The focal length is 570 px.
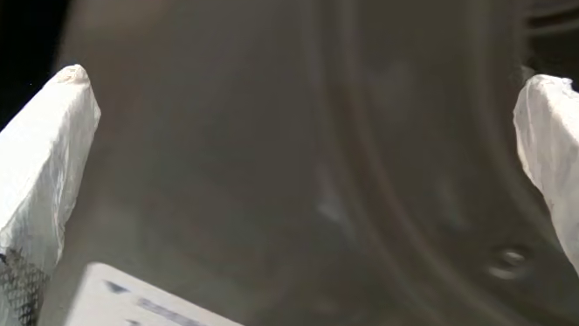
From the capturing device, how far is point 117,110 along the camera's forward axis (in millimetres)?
245

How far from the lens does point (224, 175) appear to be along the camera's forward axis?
10.44 inches

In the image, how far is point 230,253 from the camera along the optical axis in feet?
0.965

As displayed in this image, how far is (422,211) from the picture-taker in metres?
0.279

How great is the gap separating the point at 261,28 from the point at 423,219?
4.95 inches

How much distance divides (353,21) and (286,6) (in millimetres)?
27

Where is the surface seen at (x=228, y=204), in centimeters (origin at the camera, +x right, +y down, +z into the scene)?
(-3.1, 2.0, 27.5)

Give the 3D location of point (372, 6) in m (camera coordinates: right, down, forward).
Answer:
(0.032, -0.062, 0.219)

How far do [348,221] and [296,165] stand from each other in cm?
4.2

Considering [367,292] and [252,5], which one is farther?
[367,292]

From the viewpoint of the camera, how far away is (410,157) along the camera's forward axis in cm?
26.1

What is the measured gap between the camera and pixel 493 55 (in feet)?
0.774

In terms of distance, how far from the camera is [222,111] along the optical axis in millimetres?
245

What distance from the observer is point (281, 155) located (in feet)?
0.846

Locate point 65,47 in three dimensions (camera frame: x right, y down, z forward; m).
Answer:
(-0.097, -0.049, 0.232)

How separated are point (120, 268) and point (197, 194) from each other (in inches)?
2.81

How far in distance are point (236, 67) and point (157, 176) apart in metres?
0.070

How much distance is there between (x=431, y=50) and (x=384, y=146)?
0.158 feet

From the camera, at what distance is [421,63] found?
0.773ft

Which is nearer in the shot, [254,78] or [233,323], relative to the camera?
[254,78]
